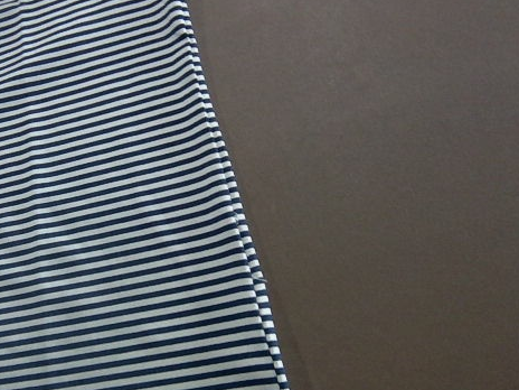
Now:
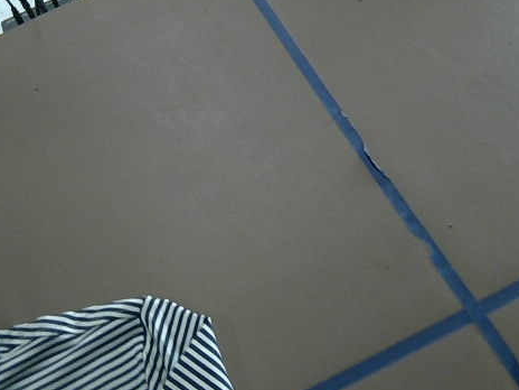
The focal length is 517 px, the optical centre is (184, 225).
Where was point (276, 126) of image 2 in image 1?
out of view
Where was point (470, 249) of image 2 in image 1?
out of view
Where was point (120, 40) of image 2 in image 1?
out of view
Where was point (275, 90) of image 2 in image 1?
out of view
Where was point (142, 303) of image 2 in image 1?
out of view
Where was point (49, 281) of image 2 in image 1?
out of view
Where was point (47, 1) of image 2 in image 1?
out of view
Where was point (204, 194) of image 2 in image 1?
out of view
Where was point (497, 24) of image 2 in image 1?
out of view
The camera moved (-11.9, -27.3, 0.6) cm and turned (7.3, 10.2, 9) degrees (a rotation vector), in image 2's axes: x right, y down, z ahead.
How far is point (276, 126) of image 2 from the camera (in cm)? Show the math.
Match in image 1: out of view, so can't triangulate
Depth by eye ≈ 41.7 cm
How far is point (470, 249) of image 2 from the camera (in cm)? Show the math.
Match in image 1: out of view, so can't triangulate
Depth by eye ≈ 36.2 cm
